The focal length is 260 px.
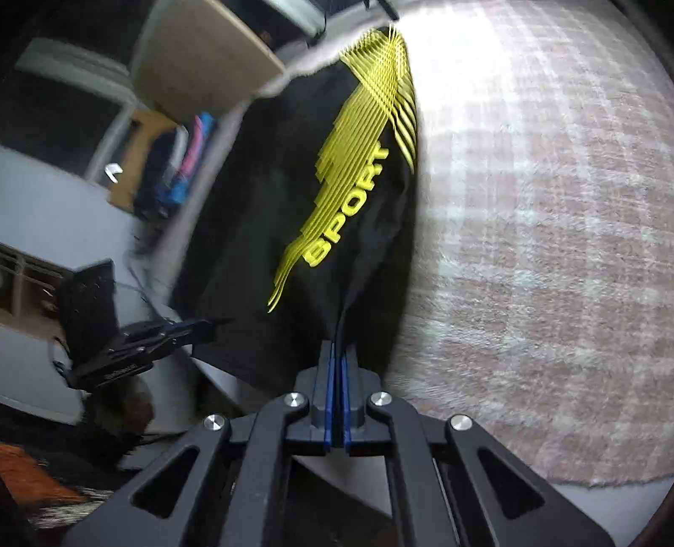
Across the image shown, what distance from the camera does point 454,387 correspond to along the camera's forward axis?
12.9 cm

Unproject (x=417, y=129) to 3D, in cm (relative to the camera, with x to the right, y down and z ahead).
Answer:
(6.8, -12.5, 19.3)

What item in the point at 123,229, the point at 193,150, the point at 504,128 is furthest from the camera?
the point at 123,229

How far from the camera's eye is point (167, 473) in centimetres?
4.2

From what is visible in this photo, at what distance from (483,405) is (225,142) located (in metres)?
0.624

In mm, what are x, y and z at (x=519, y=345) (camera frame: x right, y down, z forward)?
(99, 39, 114)

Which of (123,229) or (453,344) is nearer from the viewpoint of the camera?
(453,344)

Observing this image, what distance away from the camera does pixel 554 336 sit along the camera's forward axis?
0.333 feet

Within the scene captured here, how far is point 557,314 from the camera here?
0.104 meters

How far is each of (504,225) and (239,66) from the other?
68.4cm

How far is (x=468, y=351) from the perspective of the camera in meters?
0.131

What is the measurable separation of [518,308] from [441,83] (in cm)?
21.5

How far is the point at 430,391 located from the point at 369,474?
0.075 m

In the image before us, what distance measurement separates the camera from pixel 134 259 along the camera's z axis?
0.754 metres

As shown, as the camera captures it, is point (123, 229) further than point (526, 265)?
Yes

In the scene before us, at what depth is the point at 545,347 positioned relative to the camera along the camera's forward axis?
10.4 cm

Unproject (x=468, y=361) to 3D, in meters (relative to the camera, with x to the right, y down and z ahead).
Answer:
(0.075, 0.050, 0.129)

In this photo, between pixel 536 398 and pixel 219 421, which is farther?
pixel 536 398

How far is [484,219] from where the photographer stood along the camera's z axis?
0.144 metres

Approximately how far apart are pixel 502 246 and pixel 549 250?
0.031 metres

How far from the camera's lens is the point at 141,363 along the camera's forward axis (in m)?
0.149

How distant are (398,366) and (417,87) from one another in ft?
0.832

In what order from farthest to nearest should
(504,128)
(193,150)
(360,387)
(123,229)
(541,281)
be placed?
(123,229) → (193,150) → (504,128) → (541,281) → (360,387)
